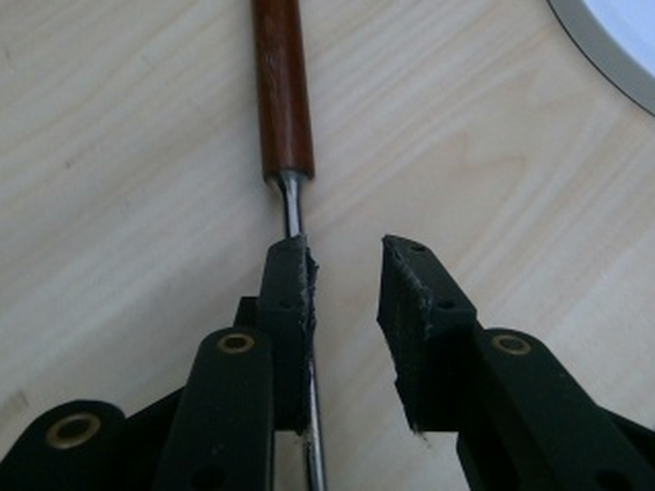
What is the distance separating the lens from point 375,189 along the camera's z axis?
0.534 ft

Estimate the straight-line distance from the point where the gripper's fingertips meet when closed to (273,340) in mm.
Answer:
41

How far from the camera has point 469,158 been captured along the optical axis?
0.168 metres

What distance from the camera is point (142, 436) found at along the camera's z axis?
0.064 metres

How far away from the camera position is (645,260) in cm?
16.5

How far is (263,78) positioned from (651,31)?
5.91 inches

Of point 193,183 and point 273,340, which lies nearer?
point 273,340

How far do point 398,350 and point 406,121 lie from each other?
0.104 metres

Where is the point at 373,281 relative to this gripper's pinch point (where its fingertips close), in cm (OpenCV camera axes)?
(1.1, 0.5, 4.1)

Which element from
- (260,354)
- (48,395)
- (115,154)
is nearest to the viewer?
(260,354)

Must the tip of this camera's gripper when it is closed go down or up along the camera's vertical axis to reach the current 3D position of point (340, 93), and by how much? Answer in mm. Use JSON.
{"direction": "up", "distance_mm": 66}

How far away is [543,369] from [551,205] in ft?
0.381

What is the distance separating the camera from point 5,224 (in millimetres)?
149

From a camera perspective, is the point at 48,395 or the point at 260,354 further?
the point at 48,395

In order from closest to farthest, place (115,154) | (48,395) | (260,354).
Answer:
(260,354) → (48,395) → (115,154)

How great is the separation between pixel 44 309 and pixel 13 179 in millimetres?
50

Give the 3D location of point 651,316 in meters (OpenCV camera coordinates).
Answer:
(0.114, 0.025, 0.161)

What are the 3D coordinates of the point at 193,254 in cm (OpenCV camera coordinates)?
(-4.7, 0.3, 15.2)

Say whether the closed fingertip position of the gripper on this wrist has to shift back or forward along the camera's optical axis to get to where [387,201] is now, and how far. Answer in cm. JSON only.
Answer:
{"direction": "forward", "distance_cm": 4.8}

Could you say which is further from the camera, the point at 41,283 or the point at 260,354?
the point at 41,283

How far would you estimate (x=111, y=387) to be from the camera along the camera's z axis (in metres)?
0.140

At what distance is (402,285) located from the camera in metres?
0.091

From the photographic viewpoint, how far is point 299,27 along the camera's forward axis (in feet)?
0.541

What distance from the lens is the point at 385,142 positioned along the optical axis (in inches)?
6.58

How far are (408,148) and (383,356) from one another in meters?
0.077

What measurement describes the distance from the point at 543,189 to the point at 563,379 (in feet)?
0.391

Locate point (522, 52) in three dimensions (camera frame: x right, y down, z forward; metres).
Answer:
(0.078, -0.078, 0.181)
